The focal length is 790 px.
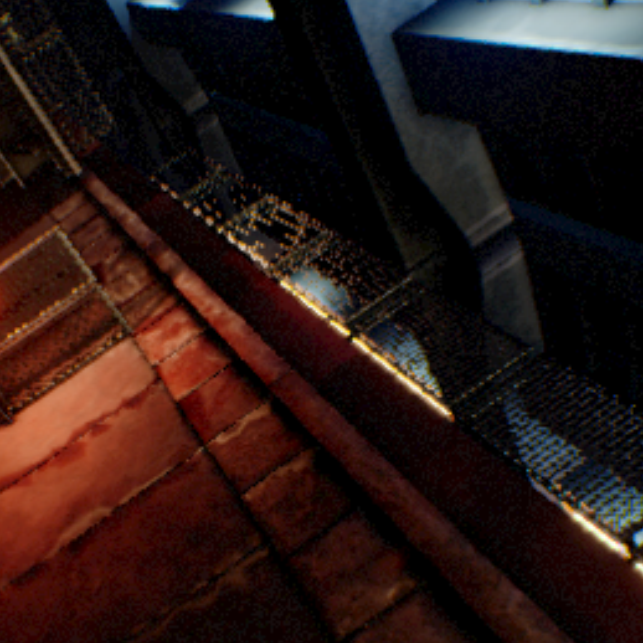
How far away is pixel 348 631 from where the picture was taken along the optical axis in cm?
675

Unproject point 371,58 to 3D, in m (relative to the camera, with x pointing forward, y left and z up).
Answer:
(19.94, -1.01, 6.03)

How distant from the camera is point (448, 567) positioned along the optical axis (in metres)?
6.72

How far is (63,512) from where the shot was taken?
386 inches

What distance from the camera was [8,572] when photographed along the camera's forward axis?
30.5ft

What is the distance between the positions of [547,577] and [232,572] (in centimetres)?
305

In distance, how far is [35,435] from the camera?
38.2 feet

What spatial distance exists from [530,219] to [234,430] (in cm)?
1822

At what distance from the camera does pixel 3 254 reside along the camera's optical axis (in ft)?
61.8

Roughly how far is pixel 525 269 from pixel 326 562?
18.3m

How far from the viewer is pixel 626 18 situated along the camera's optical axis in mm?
15136

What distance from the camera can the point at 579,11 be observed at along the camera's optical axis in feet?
53.3

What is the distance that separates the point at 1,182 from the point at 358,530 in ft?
61.6

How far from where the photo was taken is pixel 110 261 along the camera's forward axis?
15.5 meters

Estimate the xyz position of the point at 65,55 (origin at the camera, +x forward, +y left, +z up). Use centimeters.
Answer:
(7444, 2398, 2400)

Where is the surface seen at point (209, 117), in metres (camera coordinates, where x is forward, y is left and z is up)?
(45.47, 6.49, 10.99)
